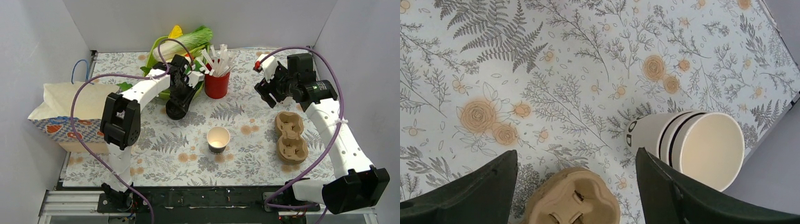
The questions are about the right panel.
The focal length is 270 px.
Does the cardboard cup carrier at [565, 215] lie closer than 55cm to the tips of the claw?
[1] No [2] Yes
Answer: 2
